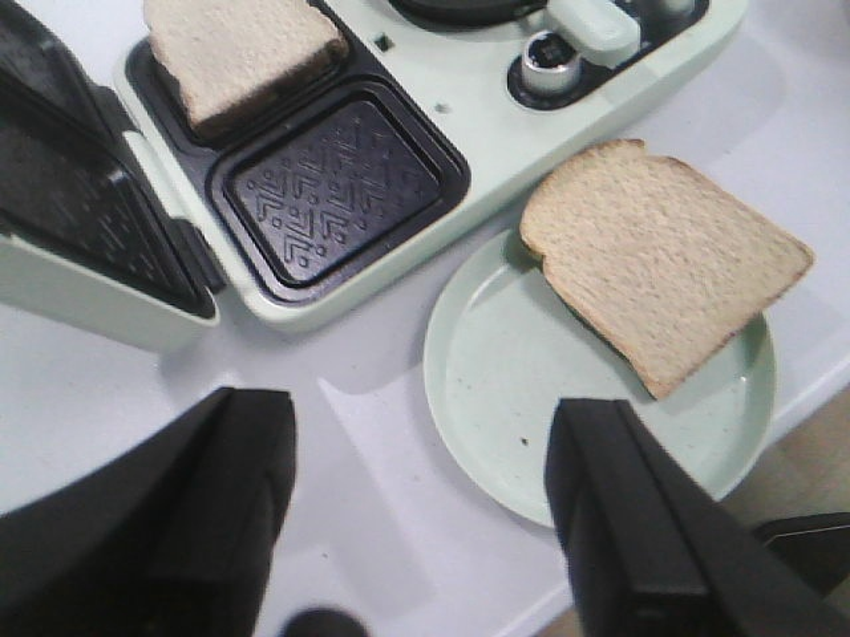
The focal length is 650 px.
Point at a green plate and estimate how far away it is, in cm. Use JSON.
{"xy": [509, 352], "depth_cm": 38.4}
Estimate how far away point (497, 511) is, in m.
0.35
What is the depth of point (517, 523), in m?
0.35
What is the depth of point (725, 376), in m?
0.36
